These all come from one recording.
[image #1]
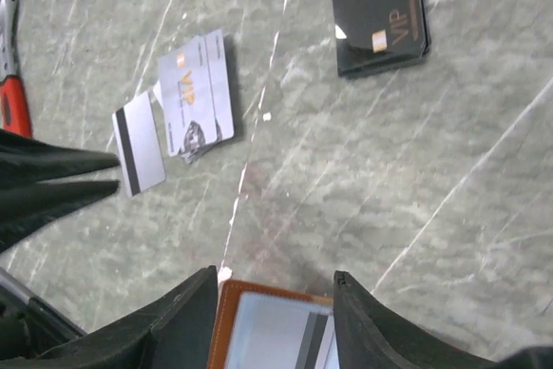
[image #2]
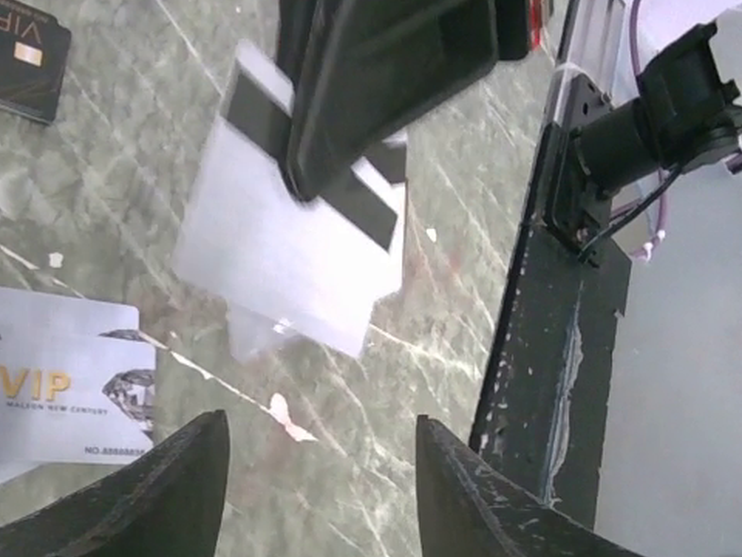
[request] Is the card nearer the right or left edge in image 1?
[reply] Left
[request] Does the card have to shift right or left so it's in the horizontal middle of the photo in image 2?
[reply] Right
